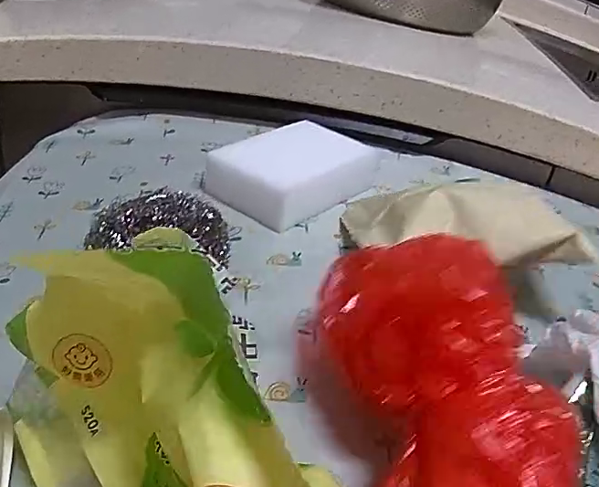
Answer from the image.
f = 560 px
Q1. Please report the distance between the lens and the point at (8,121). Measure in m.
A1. About 0.47 m.

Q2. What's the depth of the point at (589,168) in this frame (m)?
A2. About 0.44 m.

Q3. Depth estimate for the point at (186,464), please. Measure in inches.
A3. About 4 in.

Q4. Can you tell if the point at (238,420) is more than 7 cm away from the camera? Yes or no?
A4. Yes.

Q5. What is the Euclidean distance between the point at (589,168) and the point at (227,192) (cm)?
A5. About 31 cm.

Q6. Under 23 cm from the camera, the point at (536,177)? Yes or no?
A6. No.

